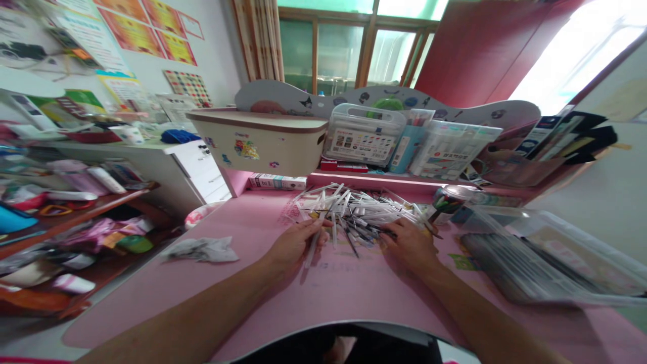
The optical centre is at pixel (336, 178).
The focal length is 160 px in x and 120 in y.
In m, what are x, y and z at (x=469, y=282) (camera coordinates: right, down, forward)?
(0.244, 0.253, 0.289)

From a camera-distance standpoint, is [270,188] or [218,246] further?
[270,188]

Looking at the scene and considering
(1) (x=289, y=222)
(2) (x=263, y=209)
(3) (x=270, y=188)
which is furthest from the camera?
(3) (x=270, y=188)

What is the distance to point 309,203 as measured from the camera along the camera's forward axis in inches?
18.17

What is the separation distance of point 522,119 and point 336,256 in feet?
1.883

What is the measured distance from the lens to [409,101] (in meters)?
0.368

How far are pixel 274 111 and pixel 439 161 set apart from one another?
0.433m

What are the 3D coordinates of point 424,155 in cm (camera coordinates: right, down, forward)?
(19.3, -7.2, 34.5)

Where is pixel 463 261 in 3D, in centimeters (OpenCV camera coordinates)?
(26.6, 23.0, 33.0)

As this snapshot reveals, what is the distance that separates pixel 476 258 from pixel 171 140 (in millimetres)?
1201

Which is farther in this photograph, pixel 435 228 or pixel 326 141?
pixel 435 228

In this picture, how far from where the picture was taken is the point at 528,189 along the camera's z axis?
390 millimetres

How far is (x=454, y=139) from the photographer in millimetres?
310

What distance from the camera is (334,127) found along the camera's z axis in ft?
1.142

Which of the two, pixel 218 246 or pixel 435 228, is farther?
pixel 435 228

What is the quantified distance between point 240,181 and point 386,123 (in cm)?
44.8

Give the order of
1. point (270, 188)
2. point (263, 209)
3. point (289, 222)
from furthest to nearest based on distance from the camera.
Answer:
point (270, 188) > point (263, 209) > point (289, 222)

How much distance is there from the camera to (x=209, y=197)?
958 mm

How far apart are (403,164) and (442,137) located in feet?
0.364

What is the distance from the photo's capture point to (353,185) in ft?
1.840

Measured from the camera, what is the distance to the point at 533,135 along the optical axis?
300mm

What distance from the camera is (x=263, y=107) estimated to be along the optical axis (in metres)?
0.398

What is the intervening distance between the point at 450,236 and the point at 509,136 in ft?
1.142
